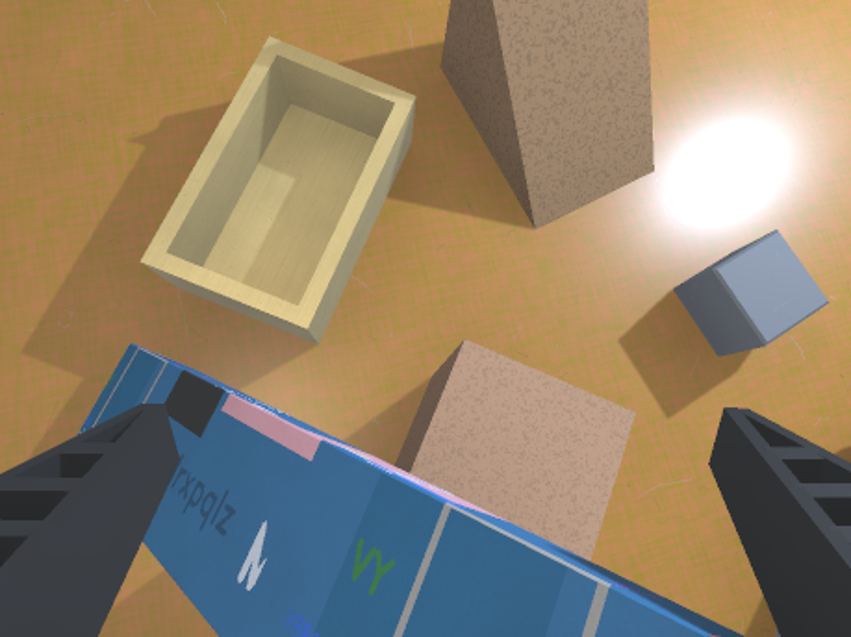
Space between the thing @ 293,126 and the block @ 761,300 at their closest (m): 0.156 meters
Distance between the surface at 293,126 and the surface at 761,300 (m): 0.243 meters
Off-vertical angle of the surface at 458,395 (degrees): 90 degrees
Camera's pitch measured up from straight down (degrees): 11 degrees
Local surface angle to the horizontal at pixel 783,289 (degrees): 0 degrees
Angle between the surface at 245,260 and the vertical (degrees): 90 degrees
